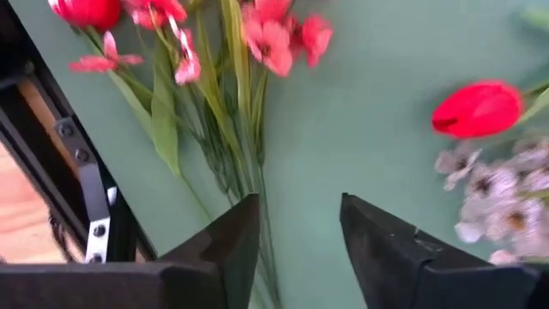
Measured left/right from the fingertips, the red tulip seen at (479, 112) sits ninety-nine millimetres right.
For the TCP to aim directly at the red flower seen at (268, 35), the required in-plane correction is fifteen millimetres left and sixty-six millimetres up.
In the gripper frame, the vertical correction needed to align with the red tulip seen at (479, 112) is twenty-seven millimetres up.
